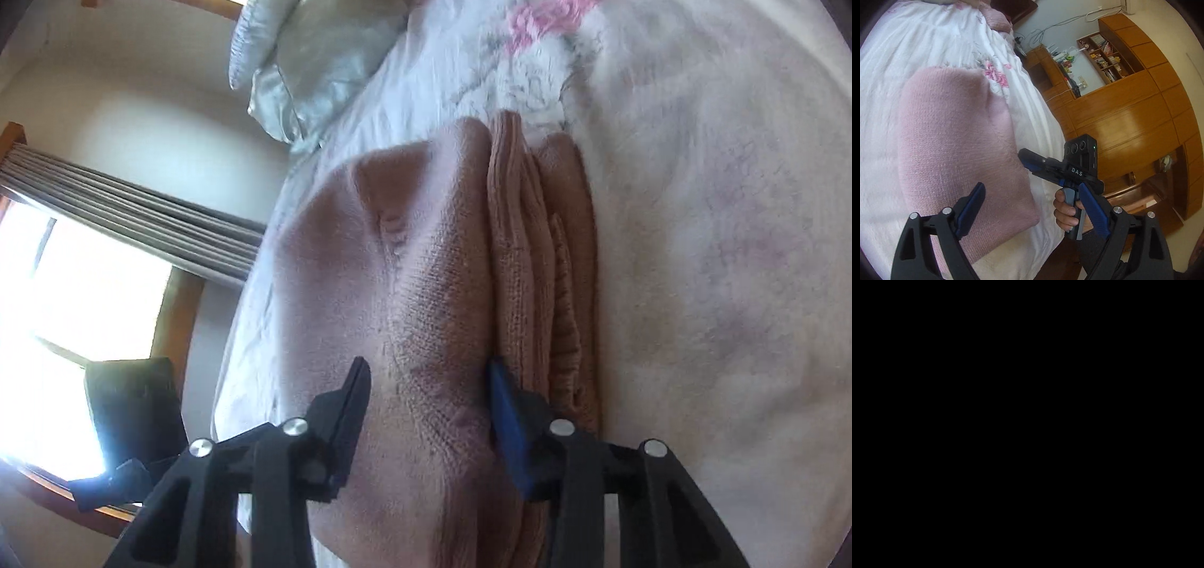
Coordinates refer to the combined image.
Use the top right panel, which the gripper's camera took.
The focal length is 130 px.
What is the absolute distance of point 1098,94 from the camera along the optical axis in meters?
1.437

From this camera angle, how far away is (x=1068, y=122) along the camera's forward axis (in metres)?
1.658

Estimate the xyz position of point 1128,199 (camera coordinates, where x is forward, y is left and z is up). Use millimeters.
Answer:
(2667, -2619, -1443)

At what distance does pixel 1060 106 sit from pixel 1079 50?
4.363 ft

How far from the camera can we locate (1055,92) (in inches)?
67.60

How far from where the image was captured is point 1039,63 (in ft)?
5.923

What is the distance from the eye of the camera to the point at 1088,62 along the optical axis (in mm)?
1957

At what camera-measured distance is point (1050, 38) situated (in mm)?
1676

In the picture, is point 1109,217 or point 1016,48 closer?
point 1109,217

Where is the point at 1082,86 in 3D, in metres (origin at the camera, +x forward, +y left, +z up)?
(1.998, -0.877, 1.034)

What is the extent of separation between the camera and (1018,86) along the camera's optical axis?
496 millimetres

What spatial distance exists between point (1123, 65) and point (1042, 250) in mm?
2588

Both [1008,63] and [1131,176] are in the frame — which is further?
[1131,176]

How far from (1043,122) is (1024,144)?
0.218 m

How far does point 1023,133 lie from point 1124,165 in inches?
59.62

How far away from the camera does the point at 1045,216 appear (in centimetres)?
34.1

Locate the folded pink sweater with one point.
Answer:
(954, 146)

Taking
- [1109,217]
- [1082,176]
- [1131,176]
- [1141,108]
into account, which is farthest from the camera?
[1131,176]
